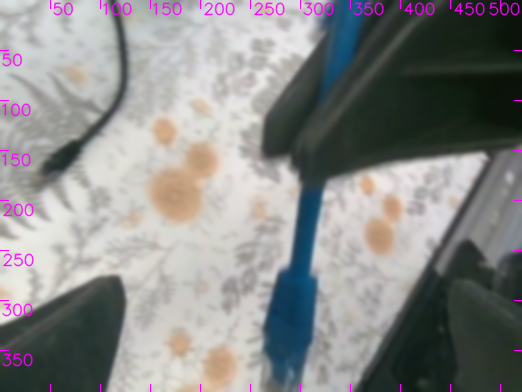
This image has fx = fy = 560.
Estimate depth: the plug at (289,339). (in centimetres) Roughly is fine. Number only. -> 16
